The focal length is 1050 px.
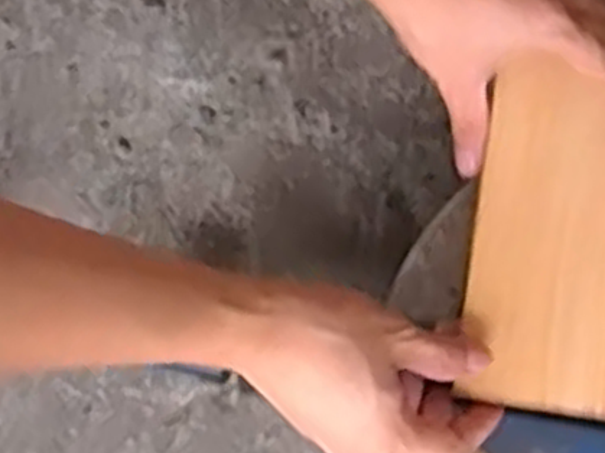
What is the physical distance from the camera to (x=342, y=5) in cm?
66.3

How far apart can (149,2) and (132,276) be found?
0.309 meters

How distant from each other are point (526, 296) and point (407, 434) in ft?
0.331

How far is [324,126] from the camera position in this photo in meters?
0.655

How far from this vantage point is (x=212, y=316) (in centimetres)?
42.8

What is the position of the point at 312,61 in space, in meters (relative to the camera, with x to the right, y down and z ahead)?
(0.007, -0.104, 0.661)

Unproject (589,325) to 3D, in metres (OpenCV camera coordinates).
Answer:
(0.145, 0.050, 0.522)

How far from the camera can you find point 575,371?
51.8 centimetres

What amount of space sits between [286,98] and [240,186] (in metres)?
0.063

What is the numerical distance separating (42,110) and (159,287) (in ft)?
0.953

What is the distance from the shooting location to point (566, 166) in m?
0.537

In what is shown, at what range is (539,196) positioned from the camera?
21.14 inches

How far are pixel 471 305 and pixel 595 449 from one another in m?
0.100

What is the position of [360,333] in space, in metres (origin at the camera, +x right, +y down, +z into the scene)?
(0.026, 0.047, 0.469)

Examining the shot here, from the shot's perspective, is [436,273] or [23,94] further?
[23,94]

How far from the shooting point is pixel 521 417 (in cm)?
54.6

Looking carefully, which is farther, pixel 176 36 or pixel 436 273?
pixel 176 36

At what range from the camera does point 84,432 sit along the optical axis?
2.092 ft

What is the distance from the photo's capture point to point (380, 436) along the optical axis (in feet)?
1.546

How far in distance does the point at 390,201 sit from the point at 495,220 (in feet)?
0.383
